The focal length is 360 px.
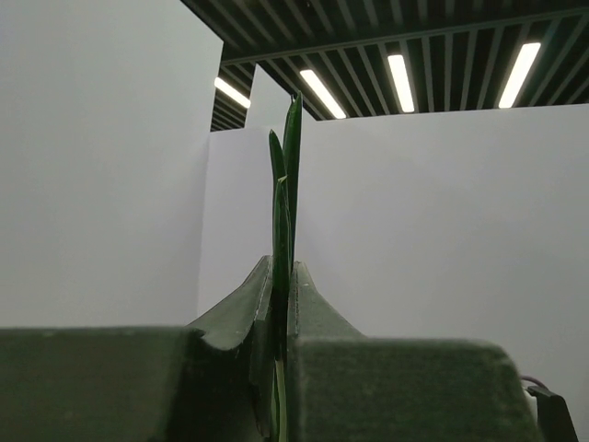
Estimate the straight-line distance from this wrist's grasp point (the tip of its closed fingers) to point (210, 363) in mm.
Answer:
106

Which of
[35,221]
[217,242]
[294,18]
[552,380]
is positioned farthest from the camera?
[294,18]

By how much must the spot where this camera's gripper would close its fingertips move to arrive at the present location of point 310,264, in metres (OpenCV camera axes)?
(0.040, 0.079, 0.749)

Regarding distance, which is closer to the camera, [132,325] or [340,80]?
[132,325]

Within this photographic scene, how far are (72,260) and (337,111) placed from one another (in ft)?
9.36

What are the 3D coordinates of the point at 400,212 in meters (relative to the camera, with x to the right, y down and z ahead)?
(0.236, -0.030, 0.819)

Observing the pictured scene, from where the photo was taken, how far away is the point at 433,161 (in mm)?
793

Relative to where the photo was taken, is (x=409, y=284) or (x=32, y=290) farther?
(x=409, y=284)

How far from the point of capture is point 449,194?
77.8 centimetres

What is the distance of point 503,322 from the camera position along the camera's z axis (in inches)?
28.60

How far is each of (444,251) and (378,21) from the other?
6.459 feet

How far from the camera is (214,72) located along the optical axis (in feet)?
3.51

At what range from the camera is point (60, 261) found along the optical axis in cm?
67.9

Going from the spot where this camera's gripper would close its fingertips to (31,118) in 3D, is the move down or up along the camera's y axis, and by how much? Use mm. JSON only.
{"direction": "up", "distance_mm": 204}

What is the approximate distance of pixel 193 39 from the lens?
0.98 m

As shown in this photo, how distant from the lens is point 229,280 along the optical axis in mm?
1006

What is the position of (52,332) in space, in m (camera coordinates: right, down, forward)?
(-0.024, 0.010, 0.034)

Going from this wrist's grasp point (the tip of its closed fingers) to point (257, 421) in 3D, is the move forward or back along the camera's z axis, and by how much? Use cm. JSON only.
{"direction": "back", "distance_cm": 7.7}

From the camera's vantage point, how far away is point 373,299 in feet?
2.73

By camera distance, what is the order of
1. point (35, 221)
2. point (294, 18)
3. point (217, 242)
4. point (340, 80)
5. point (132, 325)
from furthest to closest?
point (340, 80)
point (294, 18)
point (217, 242)
point (132, 325)
point (35, 221)

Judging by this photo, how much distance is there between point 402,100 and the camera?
2985 millimetres

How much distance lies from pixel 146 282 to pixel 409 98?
269.1 cm

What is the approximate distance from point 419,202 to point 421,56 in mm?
2041

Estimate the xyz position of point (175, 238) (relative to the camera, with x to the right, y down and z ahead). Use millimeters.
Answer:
(-324, 36, 959)

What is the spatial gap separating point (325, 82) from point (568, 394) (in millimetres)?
2653

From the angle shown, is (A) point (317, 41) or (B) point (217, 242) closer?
(B) point (217, 242)

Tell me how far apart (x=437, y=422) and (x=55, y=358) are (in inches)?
1.33
